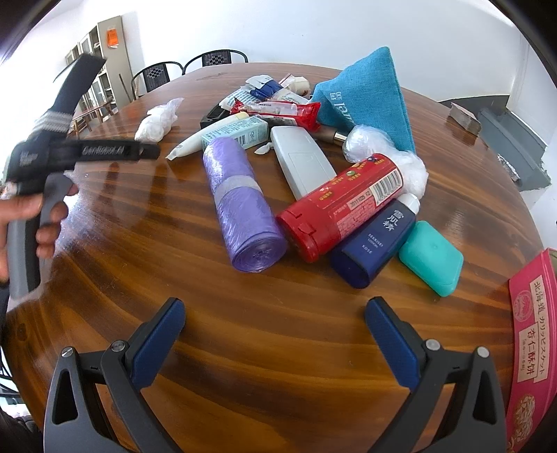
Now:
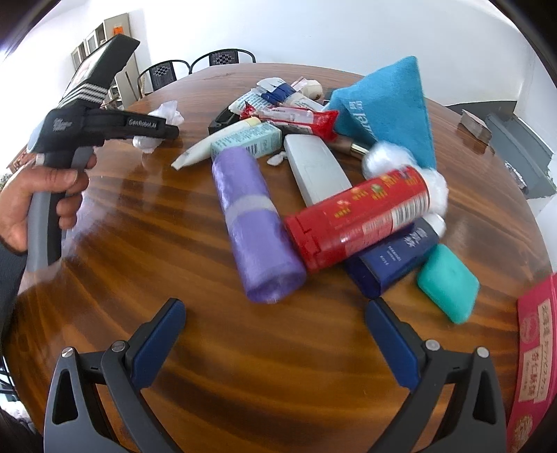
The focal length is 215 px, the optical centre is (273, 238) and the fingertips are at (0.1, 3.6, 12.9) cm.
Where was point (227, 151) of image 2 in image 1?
[217, 140]
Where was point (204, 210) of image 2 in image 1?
[197, 196]
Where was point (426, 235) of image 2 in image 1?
[402, 215]
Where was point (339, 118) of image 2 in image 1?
[321, 109]
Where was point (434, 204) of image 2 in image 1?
[408, 184]
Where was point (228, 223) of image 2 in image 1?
[217, 202]
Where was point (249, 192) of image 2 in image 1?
[236, 173]
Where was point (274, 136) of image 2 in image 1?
[261, 128]
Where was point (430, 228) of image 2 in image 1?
[406, 208]
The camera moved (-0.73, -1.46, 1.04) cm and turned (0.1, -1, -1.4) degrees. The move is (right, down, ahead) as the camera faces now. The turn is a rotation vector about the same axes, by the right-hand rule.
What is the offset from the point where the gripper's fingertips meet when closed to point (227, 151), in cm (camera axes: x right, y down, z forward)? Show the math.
Same point in image 1: (217, 140)
Lens distortion: too large to triangulate
Depth by eye ≈ 14.8 cm
Right of the camera ≈ -3.4 cm
Down from the camera ≈ -6.5 cm
Offset = (right, down, depth) − fingertips = (-3.4, -6.5, 14.8) − (0.1, 3.6, 12.9) = (-3.5, -10.1, 1.9) cm
Between the fingers? no
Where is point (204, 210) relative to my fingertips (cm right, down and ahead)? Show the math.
Same point in image 1: (197, 196)
Lens distortion: too large to triangulate
Depth by eye ≈ 15.8 cm
Right of the camera ≈ -5.4 cm
Down from the camera ≈ -2.1 cm
Offset = (right, down, depth) − fingertips = (-5.4, -2.1, 15.8) − (0.1, 3.6, 12.9) = (-5.5, -5.7, 2.9) cm
Between the fingers? no
